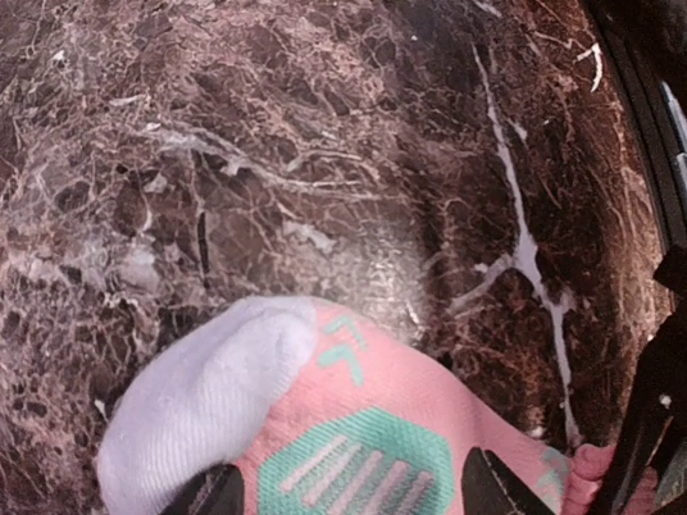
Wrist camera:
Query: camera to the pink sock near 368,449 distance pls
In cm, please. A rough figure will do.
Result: 10 centimeters
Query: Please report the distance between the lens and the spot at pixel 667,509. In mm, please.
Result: 91 millimeters
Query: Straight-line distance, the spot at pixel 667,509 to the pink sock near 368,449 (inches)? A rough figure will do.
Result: 4 inches
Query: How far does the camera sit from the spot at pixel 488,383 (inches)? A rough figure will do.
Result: 5 inches
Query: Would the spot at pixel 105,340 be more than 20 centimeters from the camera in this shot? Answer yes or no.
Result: no
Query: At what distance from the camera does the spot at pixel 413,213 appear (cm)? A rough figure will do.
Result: 14 centimeters
